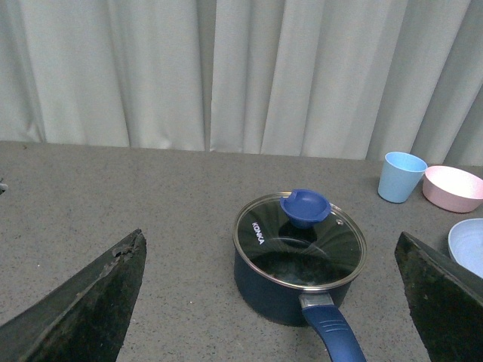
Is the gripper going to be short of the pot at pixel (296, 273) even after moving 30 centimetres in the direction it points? no
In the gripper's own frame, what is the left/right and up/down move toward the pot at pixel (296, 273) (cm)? right 5.1 centimetres, then down 18.2 centimetres
